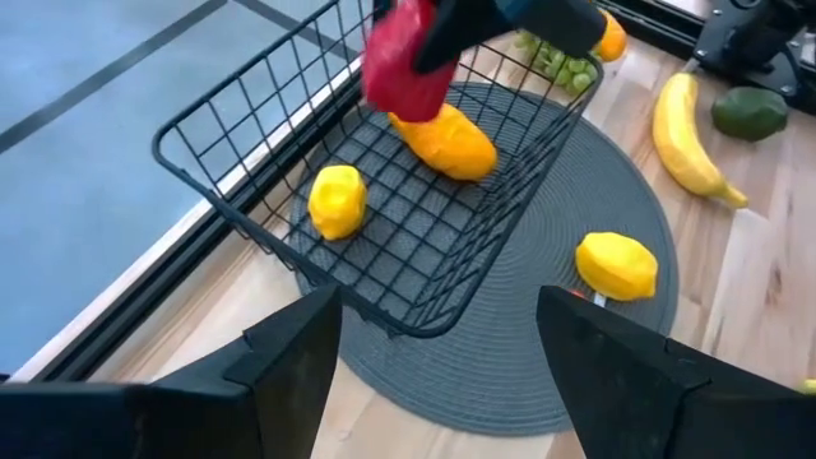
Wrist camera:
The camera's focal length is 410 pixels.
If I drag the fruit located at (692,170) straight away from the lemon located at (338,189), which way does it move in the image, left or right?
(A) right (B) left
-> A
With the camera looking straight north, which compass direction, west or east, leads from the lemon toward the fruit located at (692,170)?
(A) west (B) east
-> B
